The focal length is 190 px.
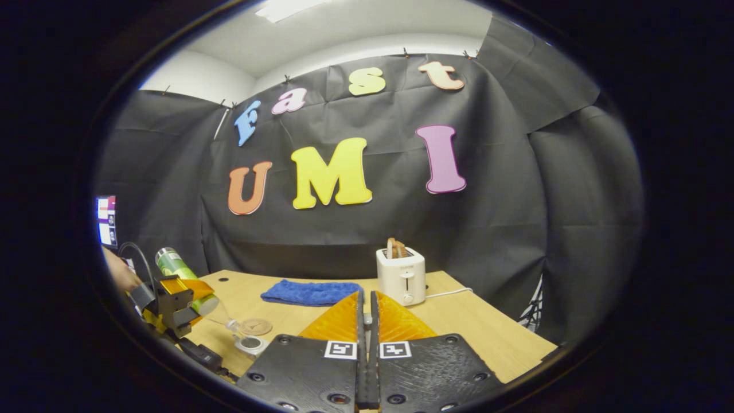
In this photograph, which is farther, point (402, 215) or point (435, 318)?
point (402, 215)

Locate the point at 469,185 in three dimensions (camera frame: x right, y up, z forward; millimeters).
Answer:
(386, 109, 627)

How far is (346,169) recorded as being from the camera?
2.479ft

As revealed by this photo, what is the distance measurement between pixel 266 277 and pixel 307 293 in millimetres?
333

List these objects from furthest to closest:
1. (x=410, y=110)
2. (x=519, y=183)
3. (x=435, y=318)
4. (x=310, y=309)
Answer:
(x=410, y=110) → (x=519, y=183) → (x=310, y=309) → (x=435, y=318)

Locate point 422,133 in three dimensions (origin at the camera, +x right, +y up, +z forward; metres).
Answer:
(0.223, 0.361, 0.676)

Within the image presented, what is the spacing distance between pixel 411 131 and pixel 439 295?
0.722m

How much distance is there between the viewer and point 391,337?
0.243 feet

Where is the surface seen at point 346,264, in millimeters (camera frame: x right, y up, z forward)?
(-94, -251, 727)

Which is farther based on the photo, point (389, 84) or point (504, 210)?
point (389, 84)

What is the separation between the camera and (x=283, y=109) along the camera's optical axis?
87.4 centimetres

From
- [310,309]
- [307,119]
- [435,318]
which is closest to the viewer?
[435,318]

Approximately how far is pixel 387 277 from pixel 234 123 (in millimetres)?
1489

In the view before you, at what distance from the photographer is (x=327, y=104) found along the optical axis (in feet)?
2.715

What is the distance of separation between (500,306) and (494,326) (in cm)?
44.4

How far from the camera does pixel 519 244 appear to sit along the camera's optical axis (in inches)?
21.60

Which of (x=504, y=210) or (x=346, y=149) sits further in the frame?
(x=346, y=149)

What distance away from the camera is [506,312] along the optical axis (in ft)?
1.733

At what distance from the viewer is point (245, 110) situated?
3.116 feet

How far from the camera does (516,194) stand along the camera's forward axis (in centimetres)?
55.2

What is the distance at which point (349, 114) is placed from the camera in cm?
79.2

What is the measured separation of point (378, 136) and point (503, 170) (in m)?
0.554

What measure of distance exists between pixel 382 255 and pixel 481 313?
366 millimetres
